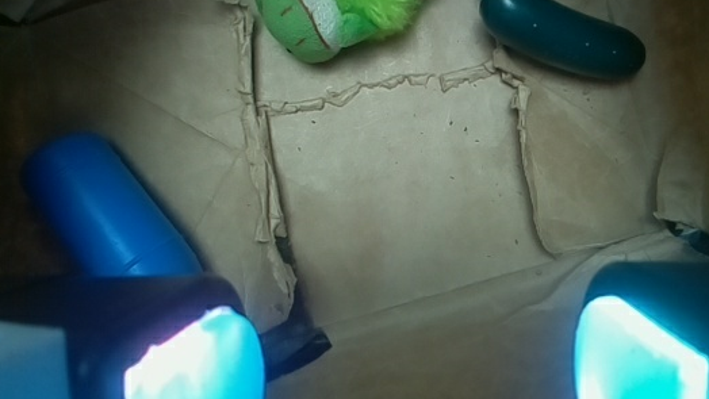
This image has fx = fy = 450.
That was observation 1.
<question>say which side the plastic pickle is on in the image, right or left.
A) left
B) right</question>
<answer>B) right</answer>
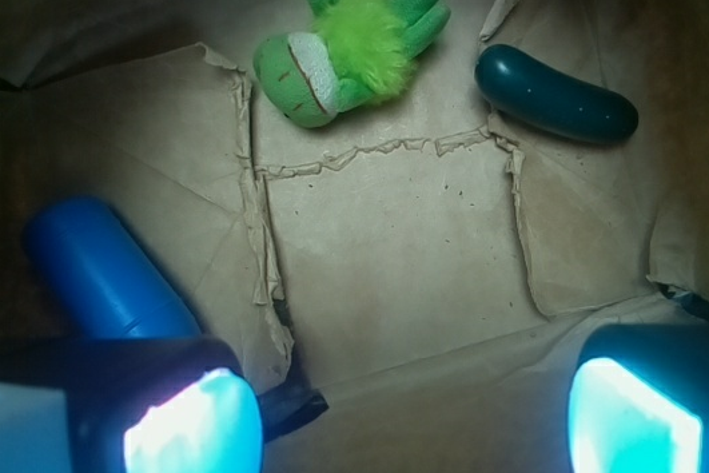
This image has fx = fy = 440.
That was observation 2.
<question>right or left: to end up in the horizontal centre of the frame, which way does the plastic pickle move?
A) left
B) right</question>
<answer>A) left</answer>
